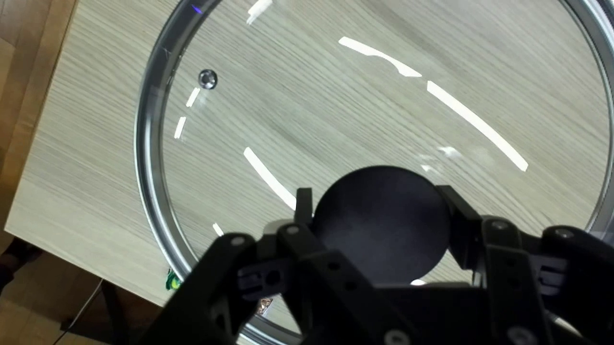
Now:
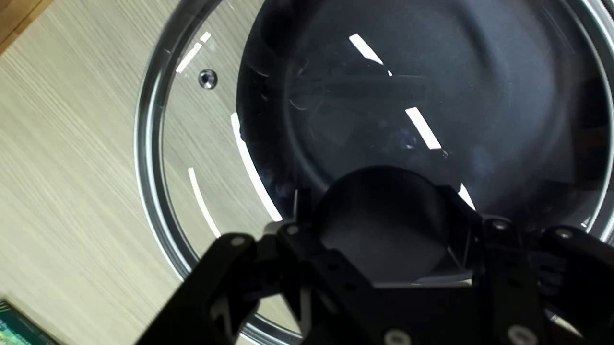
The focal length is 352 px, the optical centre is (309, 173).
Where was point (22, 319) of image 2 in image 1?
hidden
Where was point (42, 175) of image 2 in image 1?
[192, 77]
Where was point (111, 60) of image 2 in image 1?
out of view
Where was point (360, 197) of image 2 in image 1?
moved
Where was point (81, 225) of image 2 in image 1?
[248, 127]
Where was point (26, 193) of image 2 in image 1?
[179, 111]
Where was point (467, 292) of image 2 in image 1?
on the gripper
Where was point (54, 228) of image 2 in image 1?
[220, 144]
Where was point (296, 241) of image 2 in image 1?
on the gripper
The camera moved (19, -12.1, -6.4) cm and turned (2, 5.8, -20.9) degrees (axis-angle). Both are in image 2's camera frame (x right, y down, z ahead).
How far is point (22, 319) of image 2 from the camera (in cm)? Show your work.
In image 1: hidden, so can't triangulate
Depth ≈ 49.0 cm
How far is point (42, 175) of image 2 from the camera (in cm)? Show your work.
In image 1: (192, 77)
Lens distortion: small
With the camera's turn undone = (192, 77) rotated by (-2, -5.8, 20.9) degrees = (195, 44)
Disparity in x = 195 - 42 = 153 px
Pixels from centre = 195 - 309 = -114 px
Depth = (focal length · move right - pixels from centre · move ahead) / disparity = (352 · 19 - (-114) · (-6.4)) / 153 = (6688 - 729.6) / 153 = 5958.4 / 153 = 38.9 cm
